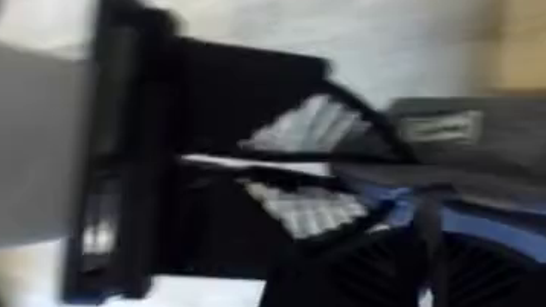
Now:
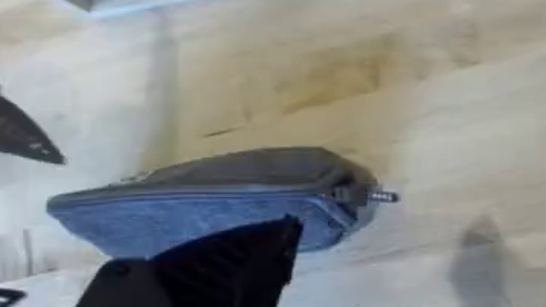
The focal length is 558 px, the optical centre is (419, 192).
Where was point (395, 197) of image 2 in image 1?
out of view
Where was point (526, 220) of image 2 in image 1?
out of view
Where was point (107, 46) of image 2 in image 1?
out of view
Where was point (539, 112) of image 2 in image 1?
out of view
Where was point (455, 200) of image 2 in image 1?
out of view
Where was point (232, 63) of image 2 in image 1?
out of view
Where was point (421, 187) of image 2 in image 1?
out of view
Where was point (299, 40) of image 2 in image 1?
out of view
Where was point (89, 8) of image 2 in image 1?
out of view
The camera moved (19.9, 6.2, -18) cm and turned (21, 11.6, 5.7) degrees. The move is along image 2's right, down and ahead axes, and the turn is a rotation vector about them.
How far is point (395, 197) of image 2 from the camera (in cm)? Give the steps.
Same point in image 1: out of view, so can't triangulate
Estimated depth ≈ 44.7 cm
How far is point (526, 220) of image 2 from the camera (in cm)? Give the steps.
Same point in image 1: out of view, so can't triangulate
Estimated depth ≈ 42.0 cm
